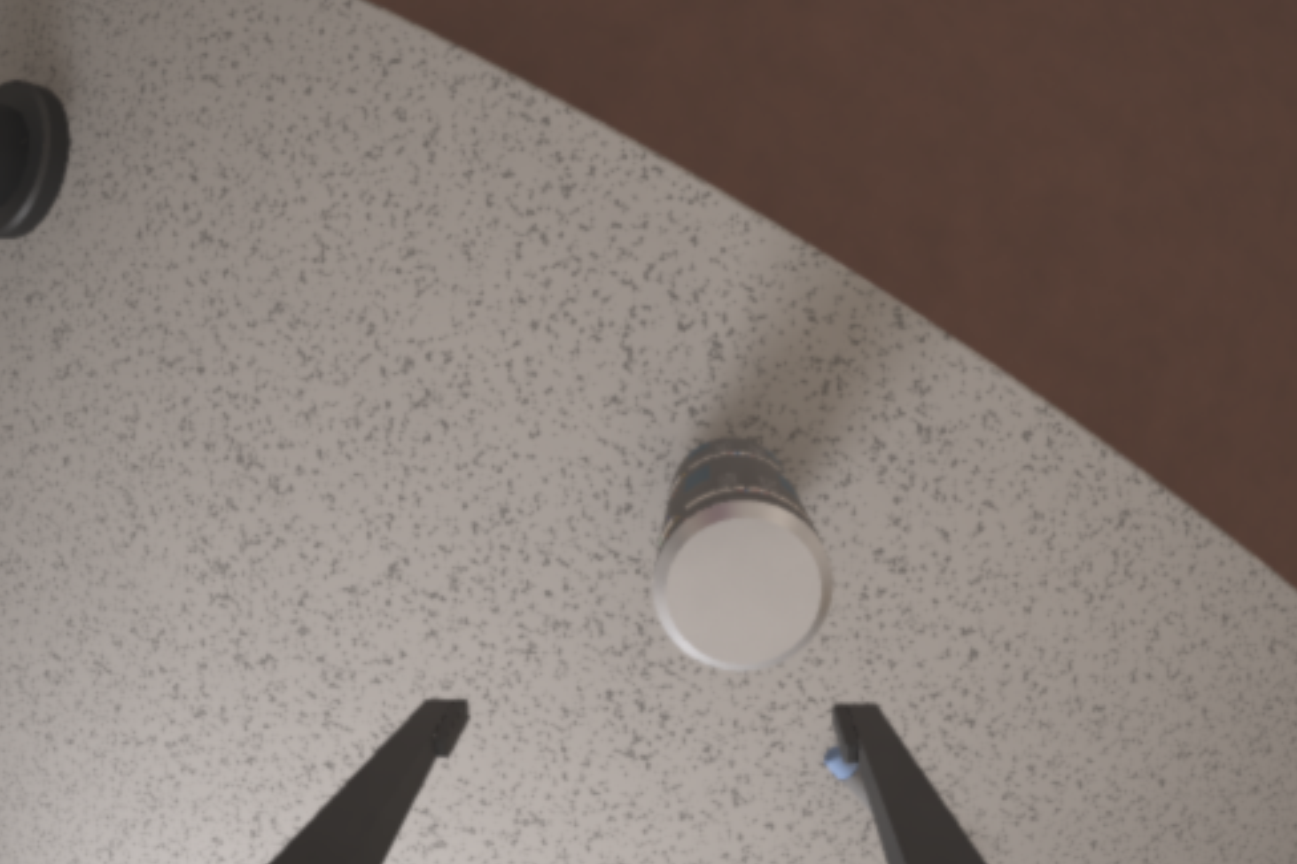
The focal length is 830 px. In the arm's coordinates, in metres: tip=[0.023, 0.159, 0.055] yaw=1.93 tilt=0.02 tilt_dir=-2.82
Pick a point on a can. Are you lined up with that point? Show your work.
Can: pixel (740, 559)
Spot straight below the gripper: (671, 548)
Gap right in the image: about 0.020 m
Gap up in the image: about -0.002 m
Image right, in the arm's axes = (cos(yaw), sin(yaw)) = (cos(1.93), sin(1.93)) = (-0.352, 0.936)
Image up, in the arm's axes = (-sin(yaw), cos(yaw)) = (-0.936, -0.352)
Move = gap right * image right + gap up * image up = 0.020 * (-0.352, 0.936) + (-0.002) * (-0.936, -0.352) = (-0.005, 0.019) m
New position = tip + move = (0.023, 0.159) + (-0.005, 0.019) = (0.018, 0.178) m
Distance to move = sqrt((-0.005)^2 + 0.019^2) = 0.01965 m
Lined up (within 0.02 m)? 0.01965 < 0.02, so yes
